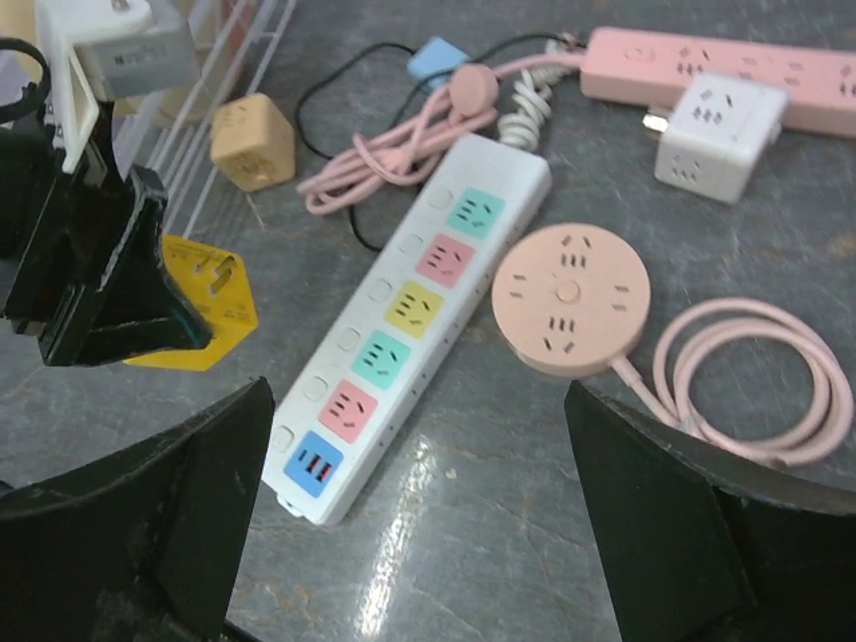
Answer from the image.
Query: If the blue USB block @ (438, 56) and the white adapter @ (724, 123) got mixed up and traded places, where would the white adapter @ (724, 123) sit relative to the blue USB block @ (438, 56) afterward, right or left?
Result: left
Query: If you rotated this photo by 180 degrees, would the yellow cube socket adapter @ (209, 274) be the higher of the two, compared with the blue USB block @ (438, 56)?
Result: yes
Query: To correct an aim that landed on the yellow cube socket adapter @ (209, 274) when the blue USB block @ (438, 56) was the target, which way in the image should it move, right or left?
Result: right
